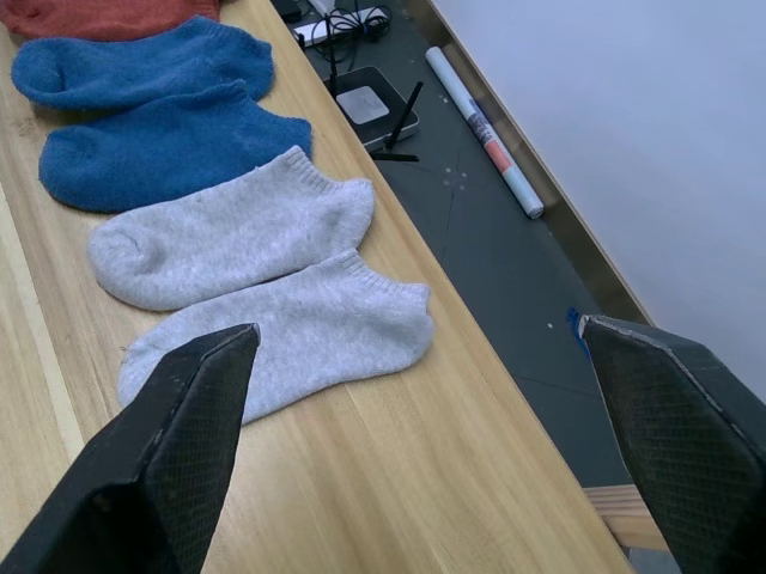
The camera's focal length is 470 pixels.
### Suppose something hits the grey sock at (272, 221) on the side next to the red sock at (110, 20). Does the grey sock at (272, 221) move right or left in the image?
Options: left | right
right

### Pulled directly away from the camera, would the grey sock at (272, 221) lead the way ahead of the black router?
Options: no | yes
no

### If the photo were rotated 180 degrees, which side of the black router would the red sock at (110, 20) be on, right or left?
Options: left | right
right

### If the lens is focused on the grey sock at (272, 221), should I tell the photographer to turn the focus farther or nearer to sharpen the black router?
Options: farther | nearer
farther

